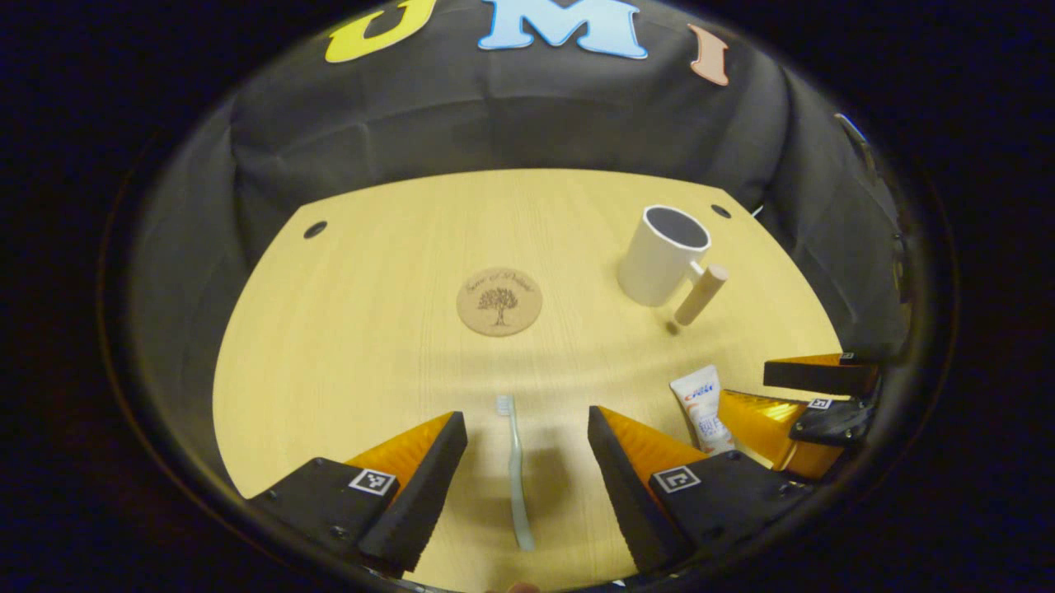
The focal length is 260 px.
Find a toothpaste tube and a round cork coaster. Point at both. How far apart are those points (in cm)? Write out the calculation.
Toothpaste tube: at (697, 388), depth: about 20.7 cm
Round cork coaster: at (499, 295), depth: about 29.5 cm
Difference across the image: about 22.4 cm
Depth difference = 29.5 - 20.7 = 8.8 cm
Total distance = sqrt(difference across the image^2 + depth difference^2) = sqrt(22.4^2 + 8.8^2) = 24.1 cm
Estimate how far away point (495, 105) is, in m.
0.461
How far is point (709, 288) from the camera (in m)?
0.199
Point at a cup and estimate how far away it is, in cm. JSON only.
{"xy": [668, 249], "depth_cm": 22.0}
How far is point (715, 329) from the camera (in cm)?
27.3
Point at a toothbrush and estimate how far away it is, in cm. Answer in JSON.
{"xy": [507, 408], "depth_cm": 21.7}
